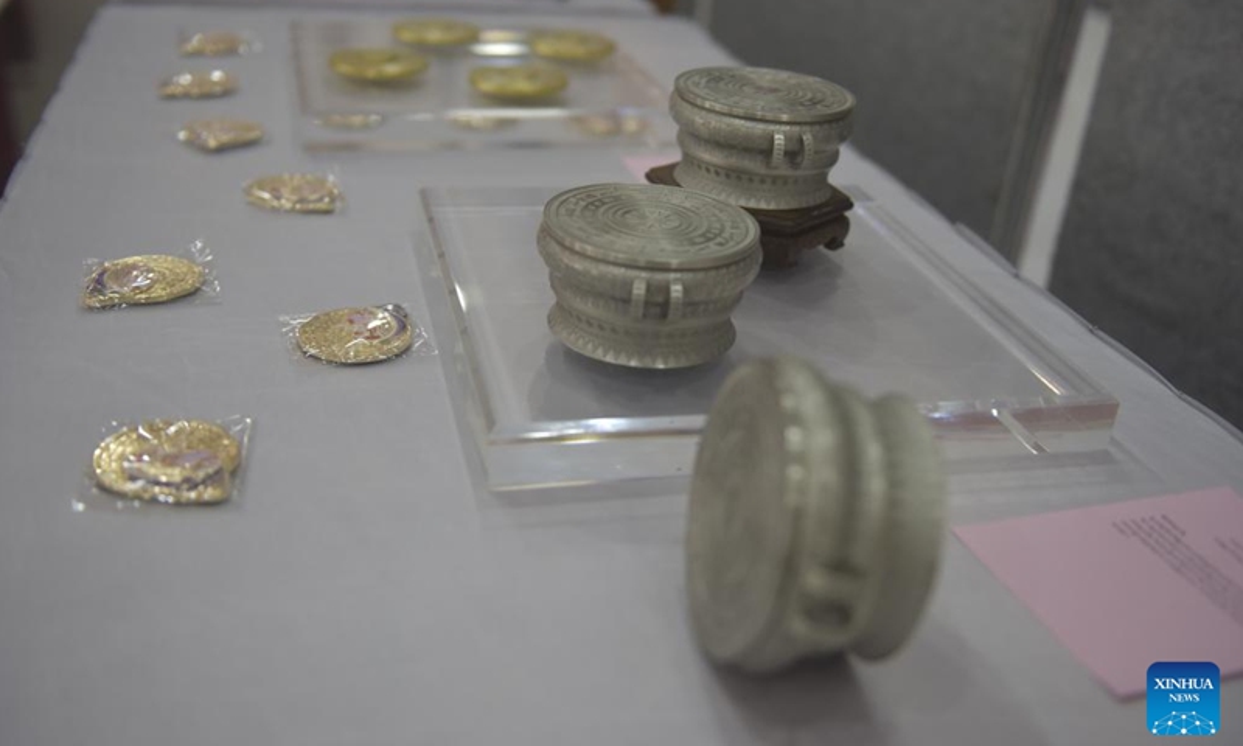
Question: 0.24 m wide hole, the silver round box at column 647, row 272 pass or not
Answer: yes

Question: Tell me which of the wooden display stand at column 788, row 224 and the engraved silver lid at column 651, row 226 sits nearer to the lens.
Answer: engraved silver lid

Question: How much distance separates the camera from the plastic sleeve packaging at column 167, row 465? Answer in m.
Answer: 0.735

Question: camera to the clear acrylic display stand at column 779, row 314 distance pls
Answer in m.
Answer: 0.911

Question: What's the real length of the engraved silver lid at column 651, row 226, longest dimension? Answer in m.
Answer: 0.102

